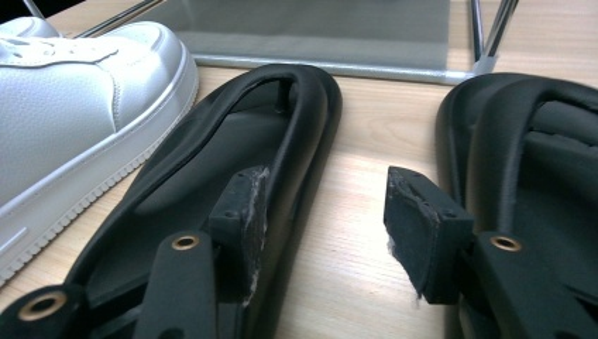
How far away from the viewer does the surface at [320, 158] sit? Around 19.7 centimetres.
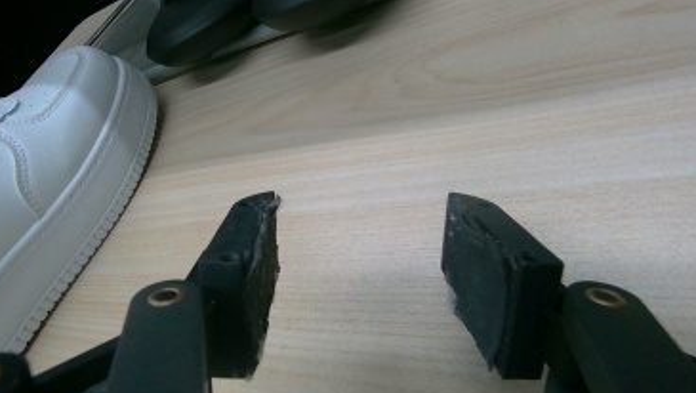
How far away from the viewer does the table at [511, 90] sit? Around 14.9 centimetres.
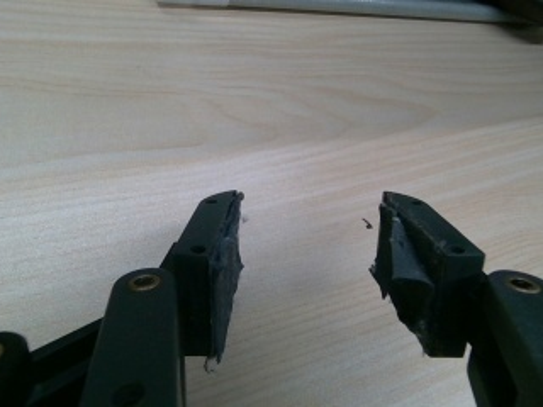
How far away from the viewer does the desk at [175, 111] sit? Around 14.8 centimetres.
